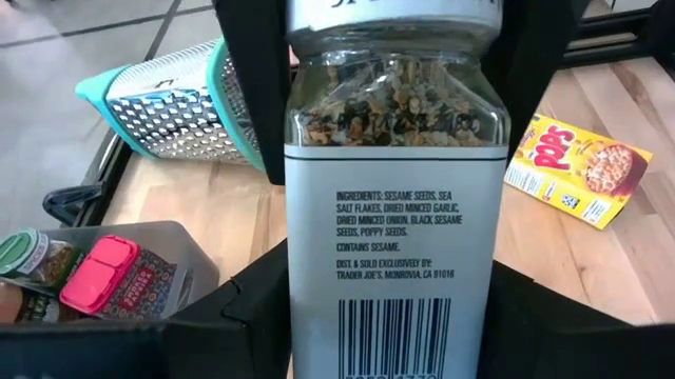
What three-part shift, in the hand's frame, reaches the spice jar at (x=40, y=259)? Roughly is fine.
Your fingertips get to the spice jar at (x=40, y=259) if you move the hand 271 mm left, 100 mm down and 159 mm forward.

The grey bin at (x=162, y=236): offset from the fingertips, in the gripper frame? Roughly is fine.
The hand-frame displacement from the fingertips to the grey bin at (x=162, y=236) is 178 mm left, 93 mm down and 189 mm forward.

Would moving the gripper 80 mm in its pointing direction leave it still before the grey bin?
Yes

